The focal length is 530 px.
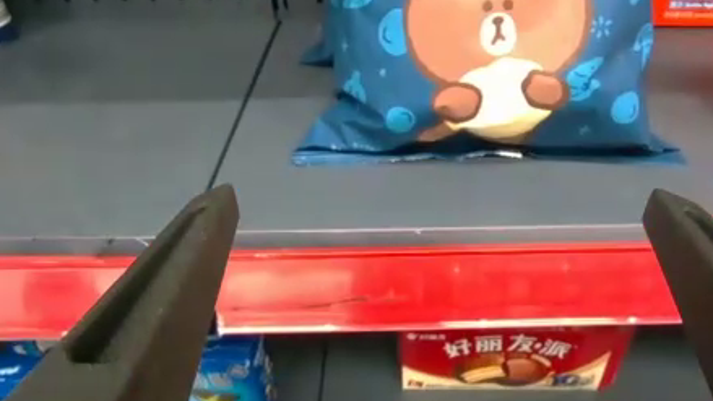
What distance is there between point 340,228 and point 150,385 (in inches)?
6.89

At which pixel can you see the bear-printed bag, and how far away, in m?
[491, 43], 0.248 m

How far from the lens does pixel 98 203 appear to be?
0.285 m

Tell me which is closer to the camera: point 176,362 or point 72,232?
point 176,362

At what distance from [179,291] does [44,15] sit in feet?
1.730

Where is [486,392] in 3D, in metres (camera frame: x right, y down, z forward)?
(0.154, 0.228, 0.612)

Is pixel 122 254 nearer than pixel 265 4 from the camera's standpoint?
Yes

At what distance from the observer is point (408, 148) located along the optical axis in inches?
11.68

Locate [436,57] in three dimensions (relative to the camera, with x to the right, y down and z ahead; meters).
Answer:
(0.038, -0.068, 0.253)

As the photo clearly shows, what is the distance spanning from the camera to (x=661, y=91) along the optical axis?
0.342 m

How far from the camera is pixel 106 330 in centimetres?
8.4

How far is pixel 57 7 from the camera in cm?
51.2

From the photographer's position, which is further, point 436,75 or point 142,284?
point 436,75

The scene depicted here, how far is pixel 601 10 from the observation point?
24.1cm

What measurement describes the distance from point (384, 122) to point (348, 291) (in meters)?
0.087

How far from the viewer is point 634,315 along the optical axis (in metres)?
0.242

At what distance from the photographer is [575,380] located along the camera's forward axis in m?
0.595

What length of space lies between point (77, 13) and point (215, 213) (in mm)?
490
